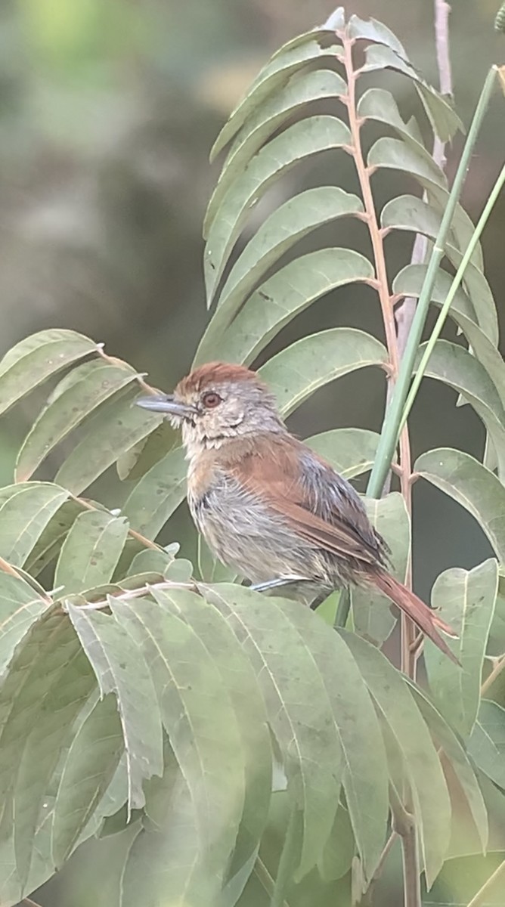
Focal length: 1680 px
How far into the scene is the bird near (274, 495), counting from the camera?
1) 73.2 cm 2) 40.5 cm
1
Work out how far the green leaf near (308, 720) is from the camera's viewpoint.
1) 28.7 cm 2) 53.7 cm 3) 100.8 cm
2
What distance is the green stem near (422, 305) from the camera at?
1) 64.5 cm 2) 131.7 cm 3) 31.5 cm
1
